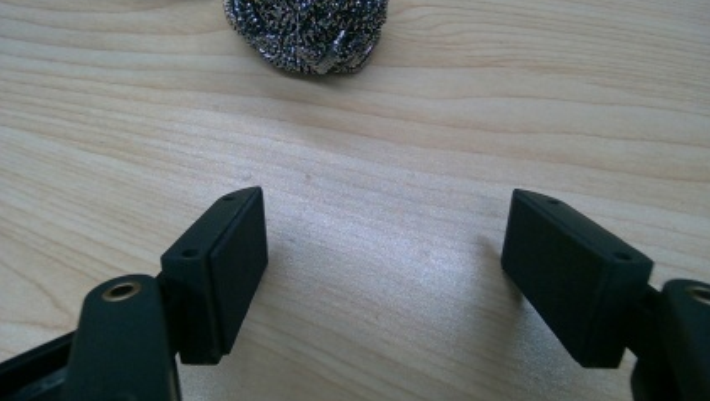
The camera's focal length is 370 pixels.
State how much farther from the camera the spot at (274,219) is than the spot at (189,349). 4.5 cm
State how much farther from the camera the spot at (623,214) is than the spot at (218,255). 4.9 cm
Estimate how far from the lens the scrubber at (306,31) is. 11.6 cm
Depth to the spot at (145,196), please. 11.6 cm
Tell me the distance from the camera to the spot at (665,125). 13.1 cm
